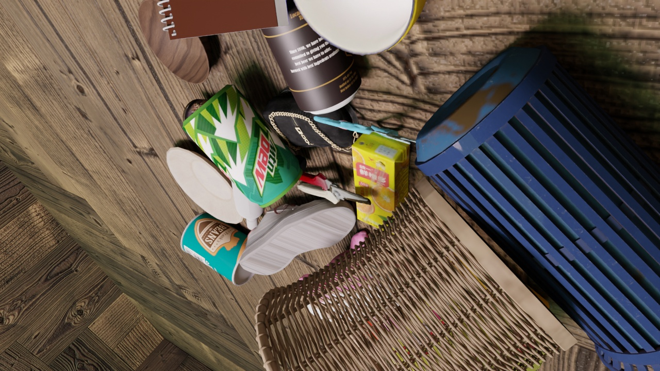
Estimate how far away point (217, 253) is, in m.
0.94
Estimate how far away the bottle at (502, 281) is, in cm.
57.6
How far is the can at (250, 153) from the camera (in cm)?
59.8
